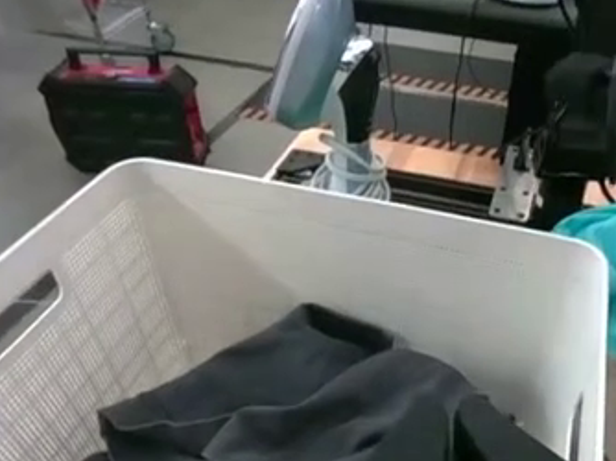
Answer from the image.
**Operator question: is the dark grey garment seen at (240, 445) to the gripper's left in this view? Yes or no?**
Yes

**Operator question: is the white basket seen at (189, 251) to the gripper's left in this view? Yes or no?**
Yes

**How far does the arm still need to advance before the fingertips are even with the white basket?**
About 38.6 cm

